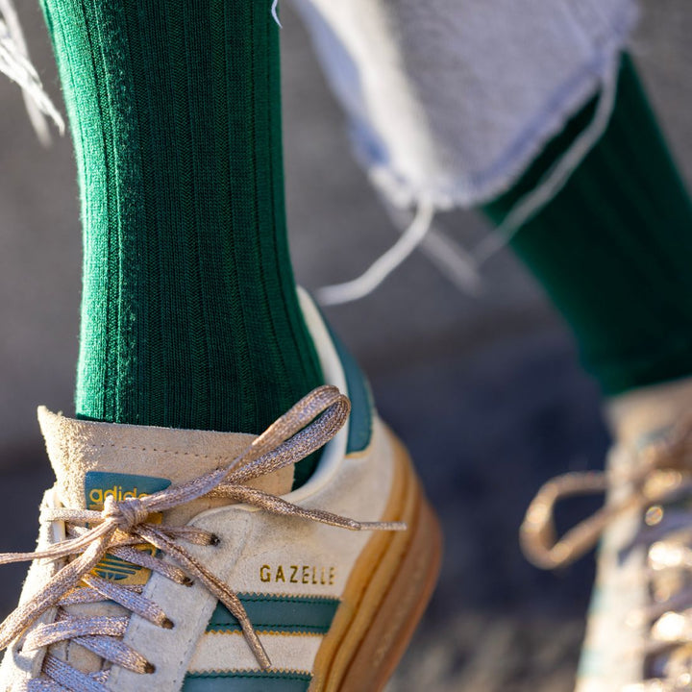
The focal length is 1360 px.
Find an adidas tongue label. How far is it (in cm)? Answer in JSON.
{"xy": [119, 494], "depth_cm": 42.0}
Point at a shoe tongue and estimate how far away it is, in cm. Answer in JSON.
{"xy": [138, 460], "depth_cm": 42.1}
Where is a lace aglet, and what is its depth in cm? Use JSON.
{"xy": [383, 526], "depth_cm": 45.3}
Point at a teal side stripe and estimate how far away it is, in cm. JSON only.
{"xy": [279, 614], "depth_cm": 43.7}
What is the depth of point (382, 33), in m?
0.51
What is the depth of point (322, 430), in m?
0.44
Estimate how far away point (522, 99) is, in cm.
53.5
